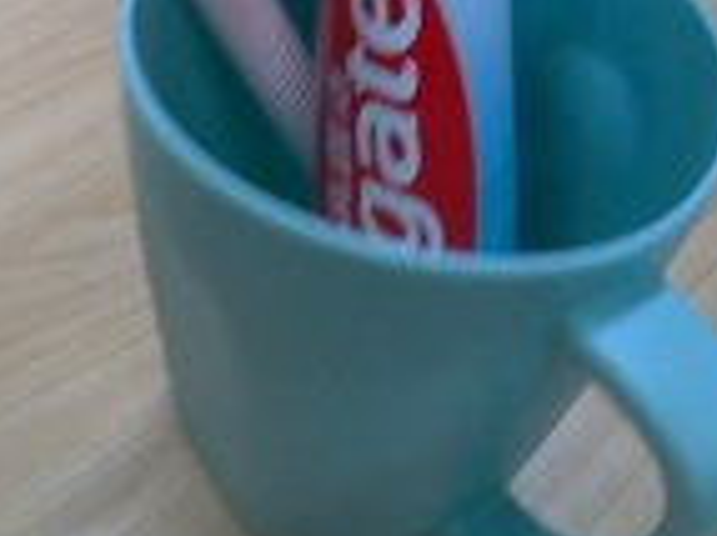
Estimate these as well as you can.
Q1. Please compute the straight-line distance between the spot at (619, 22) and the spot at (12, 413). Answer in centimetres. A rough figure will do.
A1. 14

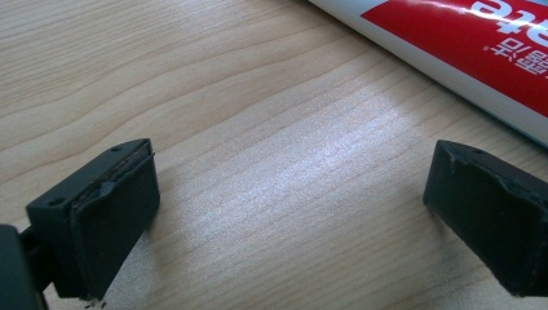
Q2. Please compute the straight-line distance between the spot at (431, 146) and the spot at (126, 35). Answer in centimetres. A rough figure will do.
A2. 14

